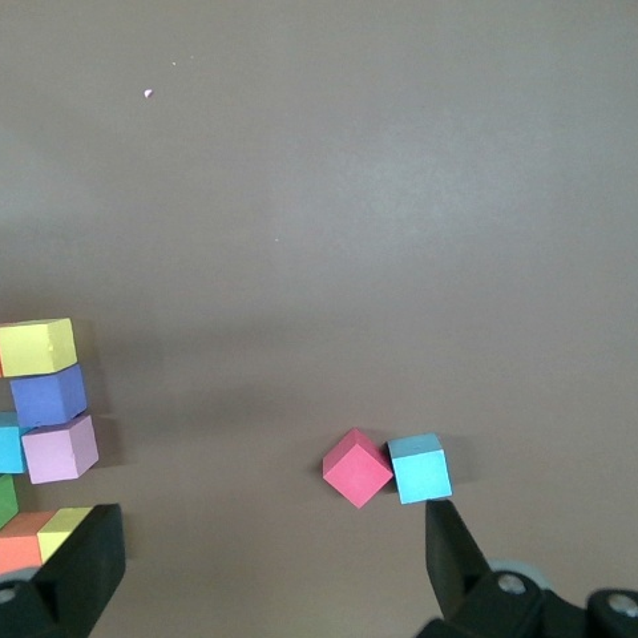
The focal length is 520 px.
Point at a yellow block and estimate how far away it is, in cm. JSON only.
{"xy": [33, 346], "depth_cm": 59.2}
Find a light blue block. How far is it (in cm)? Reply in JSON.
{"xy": [418, 457], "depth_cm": 60.3}
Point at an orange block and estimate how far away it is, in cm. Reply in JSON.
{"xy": [16, 550], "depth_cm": 62.7}
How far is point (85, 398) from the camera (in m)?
0.662
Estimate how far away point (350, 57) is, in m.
0.596
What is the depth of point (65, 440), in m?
0.606
